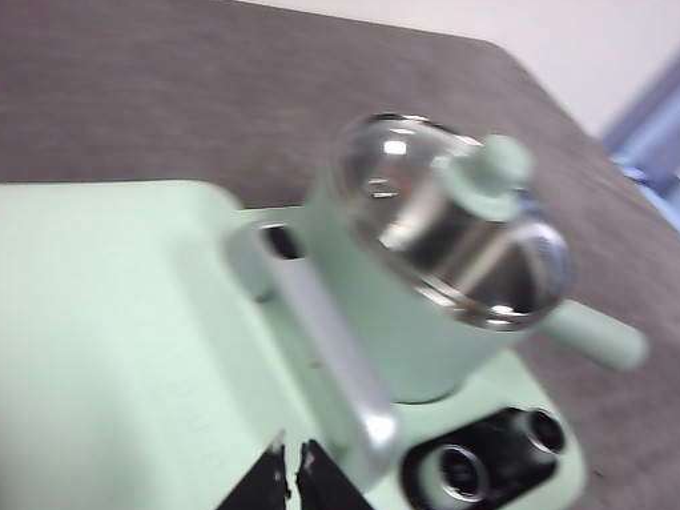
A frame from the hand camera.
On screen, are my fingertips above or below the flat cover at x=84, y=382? The fingertips appear below the flat cover at x=84, y=382 in the picture.
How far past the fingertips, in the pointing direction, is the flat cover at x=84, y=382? Moving straight along its axis, the tool tip reaches the level of the flat cover at x=84, y=382 after 5 inches.
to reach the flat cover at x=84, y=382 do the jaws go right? no
